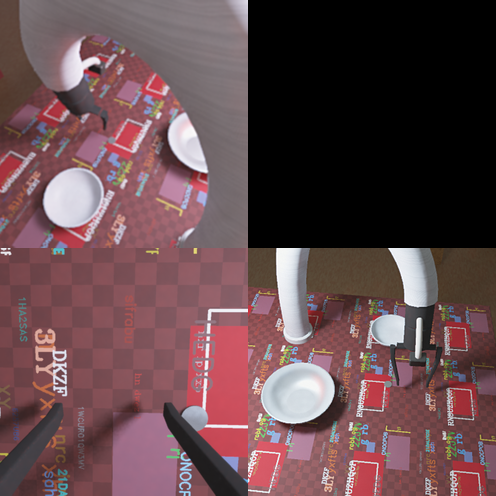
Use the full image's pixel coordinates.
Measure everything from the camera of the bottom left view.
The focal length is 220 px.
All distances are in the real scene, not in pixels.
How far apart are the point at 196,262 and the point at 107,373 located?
110mm

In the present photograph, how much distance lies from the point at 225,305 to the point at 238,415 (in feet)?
0.295

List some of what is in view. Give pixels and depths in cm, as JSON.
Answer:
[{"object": "coin", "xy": [195, 417], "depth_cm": 18.5}]

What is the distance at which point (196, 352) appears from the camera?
7.10 inches

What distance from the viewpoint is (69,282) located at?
17.3 centimetres

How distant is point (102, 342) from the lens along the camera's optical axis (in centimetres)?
17.9

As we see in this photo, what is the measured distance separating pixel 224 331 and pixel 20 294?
0.166 meters

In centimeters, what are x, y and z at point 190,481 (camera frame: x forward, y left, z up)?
(19.3, -5.8, -9.5)

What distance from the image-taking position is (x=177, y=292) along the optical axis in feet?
0.574

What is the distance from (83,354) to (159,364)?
6.2 cm

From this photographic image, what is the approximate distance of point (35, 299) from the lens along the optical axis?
0.571 feet

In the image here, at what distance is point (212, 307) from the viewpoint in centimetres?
17.7

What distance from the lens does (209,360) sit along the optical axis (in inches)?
7.14

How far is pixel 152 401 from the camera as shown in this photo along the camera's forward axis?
0.606 ft

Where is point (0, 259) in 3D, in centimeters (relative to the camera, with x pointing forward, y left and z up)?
(17.0, 9.8, 8.9)
